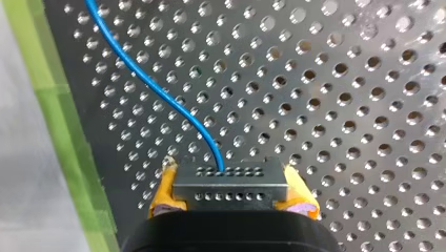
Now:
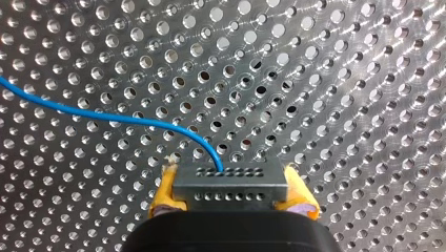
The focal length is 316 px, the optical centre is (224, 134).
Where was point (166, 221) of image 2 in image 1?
on the gripper
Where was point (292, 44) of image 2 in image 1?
out of view
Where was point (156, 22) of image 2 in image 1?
out of view
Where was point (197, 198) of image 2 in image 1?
moved
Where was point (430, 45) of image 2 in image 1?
out of view
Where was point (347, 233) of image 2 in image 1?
out of view
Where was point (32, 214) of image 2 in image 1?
hidden
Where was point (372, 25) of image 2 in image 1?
out of view
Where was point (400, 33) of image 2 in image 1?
out of view
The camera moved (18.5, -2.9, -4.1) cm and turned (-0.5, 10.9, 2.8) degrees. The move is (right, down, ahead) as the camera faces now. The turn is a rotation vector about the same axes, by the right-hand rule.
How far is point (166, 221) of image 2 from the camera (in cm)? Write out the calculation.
Same point in image 1: it moves with the camera, so can't triangulate
Depth by eye ≈ 8.2 cm
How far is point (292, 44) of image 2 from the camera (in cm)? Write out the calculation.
Same point in image 1: out of view, so can't triangulate
Depth by eye ≈ 22.5 cm
